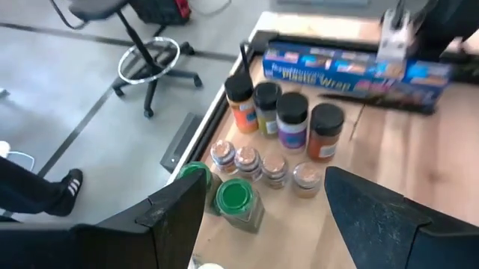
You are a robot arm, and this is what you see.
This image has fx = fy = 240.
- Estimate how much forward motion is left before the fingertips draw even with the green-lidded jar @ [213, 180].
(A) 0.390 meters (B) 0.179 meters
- B
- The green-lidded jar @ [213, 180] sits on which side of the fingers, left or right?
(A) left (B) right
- A
